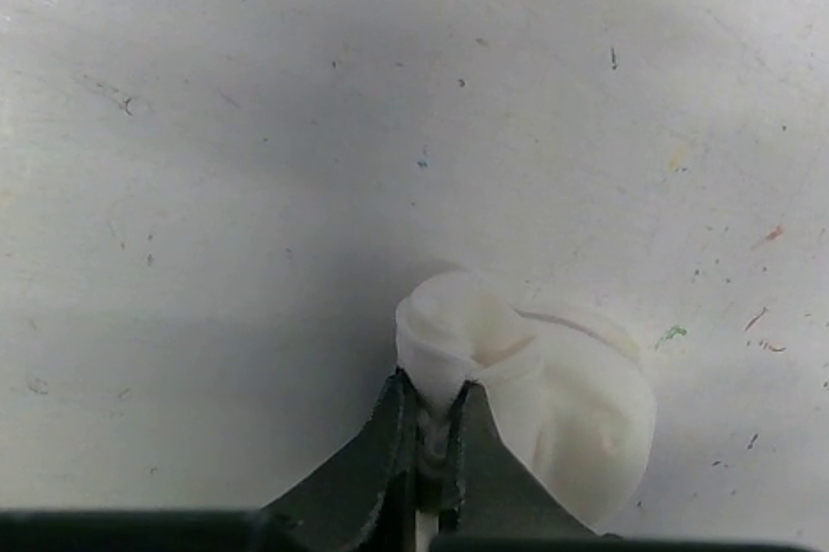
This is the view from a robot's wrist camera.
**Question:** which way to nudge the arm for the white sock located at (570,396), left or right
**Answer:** right

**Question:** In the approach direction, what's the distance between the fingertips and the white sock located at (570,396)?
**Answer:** 14 mm

